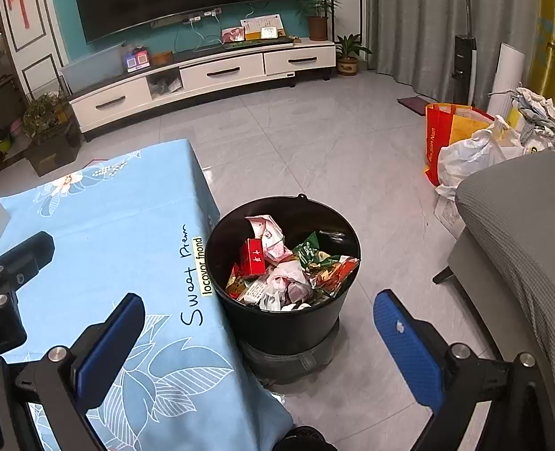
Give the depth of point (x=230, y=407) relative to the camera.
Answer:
~0.254 m
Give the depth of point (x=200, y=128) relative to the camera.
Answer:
~1.582 m
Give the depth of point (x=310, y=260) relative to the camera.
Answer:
~0.383 m
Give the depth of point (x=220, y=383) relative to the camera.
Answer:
~0.273 m
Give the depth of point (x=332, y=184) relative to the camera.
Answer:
~1.145 m
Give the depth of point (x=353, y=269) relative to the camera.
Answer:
~0.333 m
